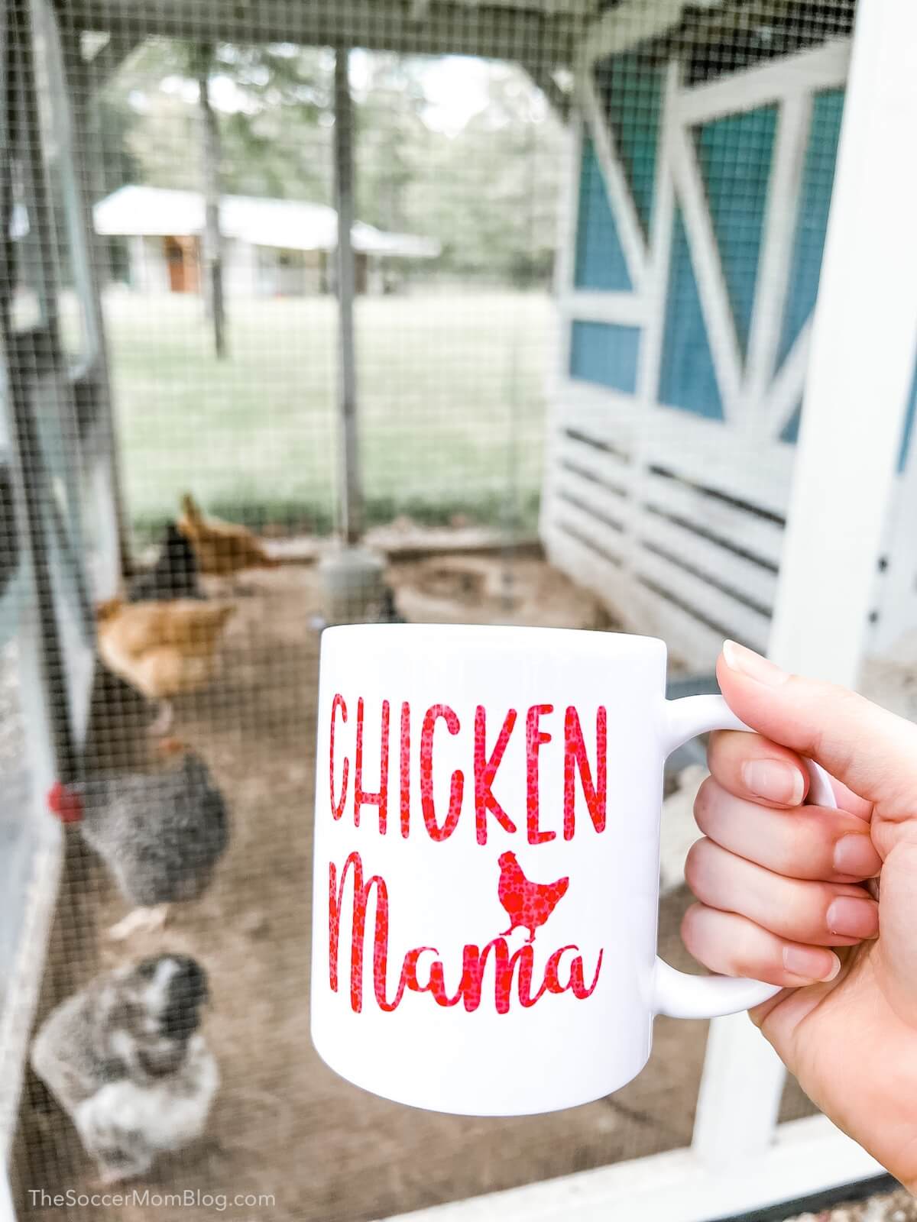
the white ceramic mug @ column 495, row 863 range from camera: 209 millimetres
pixel column 400, row 809 camera distance: 210 millimetres
depth at pixel column 421, row 1049: 214 millimetres
